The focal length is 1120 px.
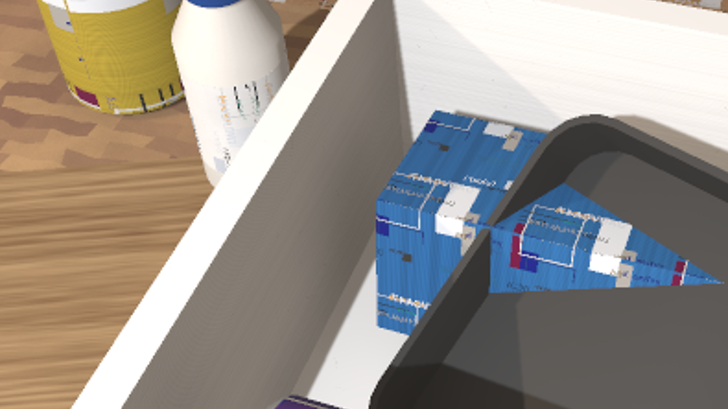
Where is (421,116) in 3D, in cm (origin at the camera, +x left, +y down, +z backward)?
(-2.7, -4.1, -52.0)

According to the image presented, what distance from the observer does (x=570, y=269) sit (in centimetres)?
41.5

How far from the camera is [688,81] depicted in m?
0.446

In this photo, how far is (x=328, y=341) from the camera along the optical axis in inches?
19.10

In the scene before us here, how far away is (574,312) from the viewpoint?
416 millimetres

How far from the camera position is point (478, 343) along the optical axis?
0.431 metres

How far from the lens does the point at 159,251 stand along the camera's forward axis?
0.532 m

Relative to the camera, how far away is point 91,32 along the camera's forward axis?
551mm

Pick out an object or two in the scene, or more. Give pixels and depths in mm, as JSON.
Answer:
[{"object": "bottle", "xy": [225, 50], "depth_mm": 487}, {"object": "tray", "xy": [634, 349], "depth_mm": 399}]

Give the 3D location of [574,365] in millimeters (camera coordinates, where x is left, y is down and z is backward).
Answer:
(-77, 59, -408)

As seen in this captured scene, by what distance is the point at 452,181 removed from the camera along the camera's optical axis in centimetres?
44.1
